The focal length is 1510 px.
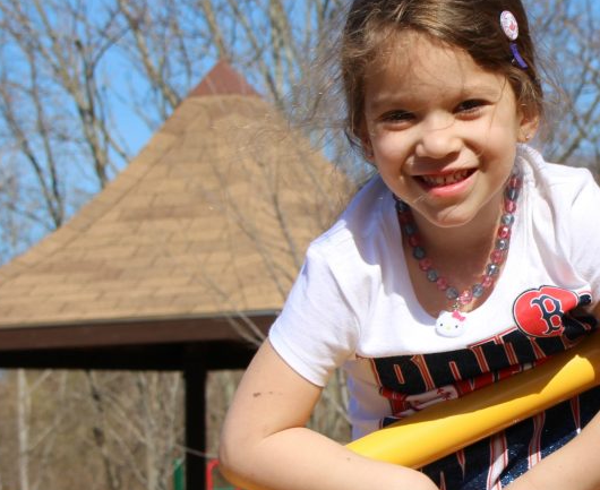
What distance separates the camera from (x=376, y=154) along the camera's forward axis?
6.09ft

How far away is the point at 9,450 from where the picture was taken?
3284 centimetres

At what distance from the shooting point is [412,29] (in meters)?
1.82

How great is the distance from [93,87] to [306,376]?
20.4m

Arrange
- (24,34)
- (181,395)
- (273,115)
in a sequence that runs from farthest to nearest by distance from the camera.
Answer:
(181,395)
(24,34)
(273,115)

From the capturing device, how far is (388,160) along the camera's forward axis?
1.82 m

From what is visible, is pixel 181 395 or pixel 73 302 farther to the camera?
pixel 181 395

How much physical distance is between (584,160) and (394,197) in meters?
13.0

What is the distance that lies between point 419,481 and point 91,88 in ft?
67.3

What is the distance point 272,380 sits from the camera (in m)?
1.83

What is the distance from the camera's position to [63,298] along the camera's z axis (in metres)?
8.07

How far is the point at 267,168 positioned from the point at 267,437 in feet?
18.9

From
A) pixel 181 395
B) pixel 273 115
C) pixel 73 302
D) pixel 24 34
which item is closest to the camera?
pixel 273 115

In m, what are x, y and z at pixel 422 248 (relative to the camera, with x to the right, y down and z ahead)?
(0.16, 0.00, 1.93)

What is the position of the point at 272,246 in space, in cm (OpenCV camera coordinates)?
(-14, 1, 771)

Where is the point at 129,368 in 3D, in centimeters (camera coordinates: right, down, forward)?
(-120, 87, 1074)

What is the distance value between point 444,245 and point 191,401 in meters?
8.11

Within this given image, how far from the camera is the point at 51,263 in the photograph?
8570 millimetres

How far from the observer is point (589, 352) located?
1.79 m

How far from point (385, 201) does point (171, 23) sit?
13.4 meters

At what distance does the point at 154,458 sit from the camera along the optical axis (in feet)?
76.6

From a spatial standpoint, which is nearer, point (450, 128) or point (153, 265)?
point (450, 128)
